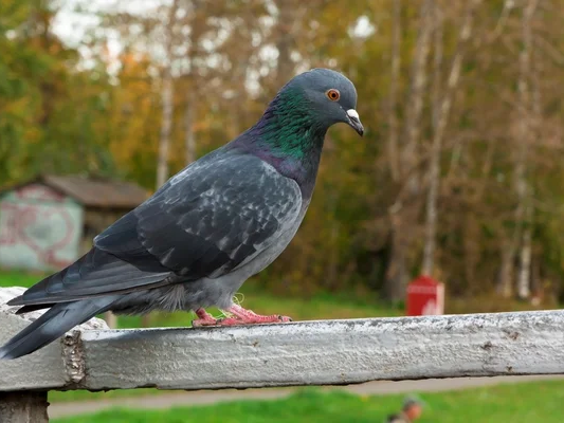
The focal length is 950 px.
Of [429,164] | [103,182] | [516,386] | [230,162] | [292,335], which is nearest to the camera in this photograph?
[292,335]

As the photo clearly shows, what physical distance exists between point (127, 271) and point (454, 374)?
3.31 feet

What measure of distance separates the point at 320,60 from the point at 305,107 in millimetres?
23002

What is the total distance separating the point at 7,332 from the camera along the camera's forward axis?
90.9 inches

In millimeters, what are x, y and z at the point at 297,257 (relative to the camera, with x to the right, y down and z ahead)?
(454, 1317, 27321)

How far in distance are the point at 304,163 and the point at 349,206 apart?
26.5m

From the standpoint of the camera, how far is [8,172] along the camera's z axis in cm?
3256

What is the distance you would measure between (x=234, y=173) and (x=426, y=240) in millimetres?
21647

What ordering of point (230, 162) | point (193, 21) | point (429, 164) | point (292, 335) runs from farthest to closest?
point (429, 164)
point (193, 21)
point (230, 162)
point (292, 335)

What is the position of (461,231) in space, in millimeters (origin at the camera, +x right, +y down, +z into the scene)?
(4961, 540, 26399)

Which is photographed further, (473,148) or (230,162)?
(473,148)

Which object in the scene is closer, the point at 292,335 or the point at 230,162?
the point at 292,335

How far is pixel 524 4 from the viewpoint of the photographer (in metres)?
24.1

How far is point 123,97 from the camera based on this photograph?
3286 centimetres

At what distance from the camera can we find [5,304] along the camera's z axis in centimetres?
233

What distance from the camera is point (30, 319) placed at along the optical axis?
237cm

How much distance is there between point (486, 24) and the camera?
23.8m

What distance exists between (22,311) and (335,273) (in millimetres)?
27436

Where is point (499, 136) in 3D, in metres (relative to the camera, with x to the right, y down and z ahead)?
(5.32, -1.82, 23.37)

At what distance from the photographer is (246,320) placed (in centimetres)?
278

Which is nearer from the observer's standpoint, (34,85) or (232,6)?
(232,6)

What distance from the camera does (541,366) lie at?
1952 mm

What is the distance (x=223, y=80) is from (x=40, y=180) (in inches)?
409
